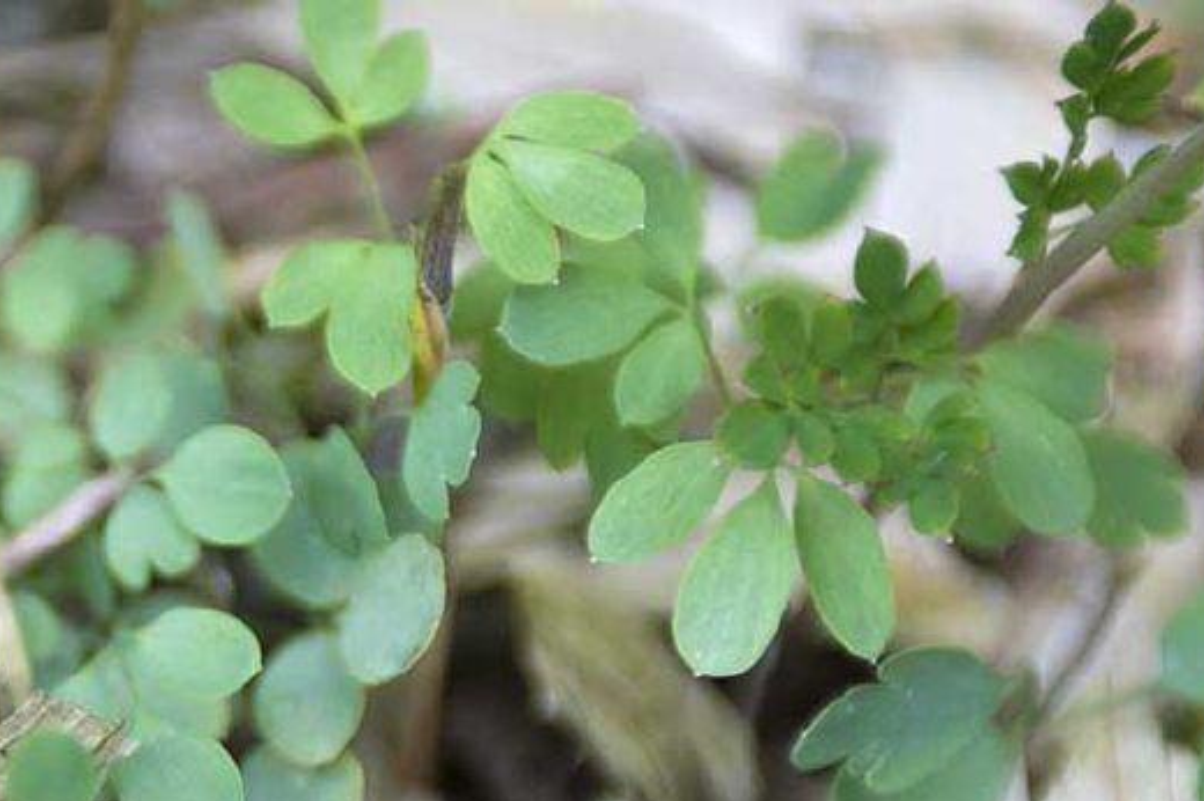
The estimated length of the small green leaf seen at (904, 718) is 1 inch.
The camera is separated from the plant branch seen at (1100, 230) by 15 inches.
